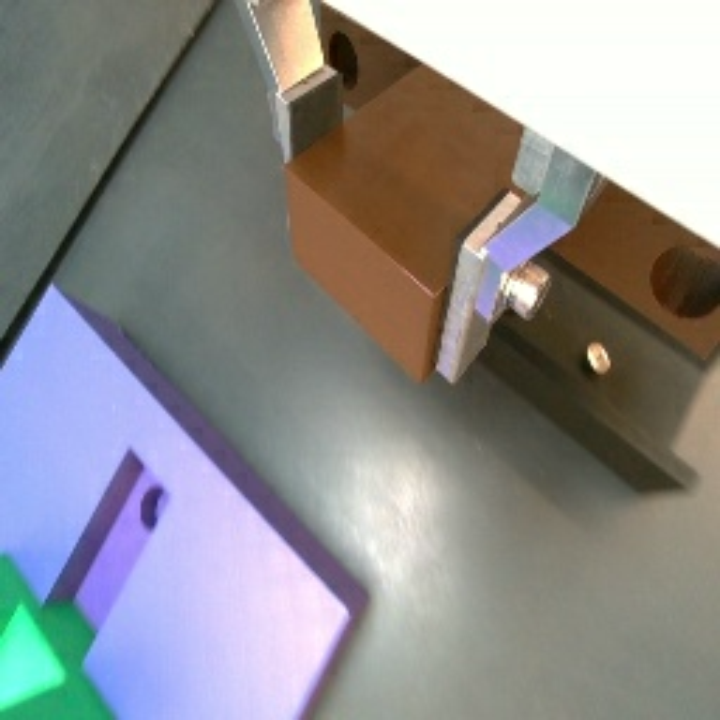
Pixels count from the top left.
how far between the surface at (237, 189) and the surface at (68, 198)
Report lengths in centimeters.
13.2 centimeters
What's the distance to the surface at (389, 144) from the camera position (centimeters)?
15.3 centimeters
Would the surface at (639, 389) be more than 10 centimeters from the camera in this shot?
Yep
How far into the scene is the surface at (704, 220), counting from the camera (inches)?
2.4 inches
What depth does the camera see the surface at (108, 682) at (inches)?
8.3 inches
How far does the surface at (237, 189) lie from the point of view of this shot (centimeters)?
31.8 centimeters
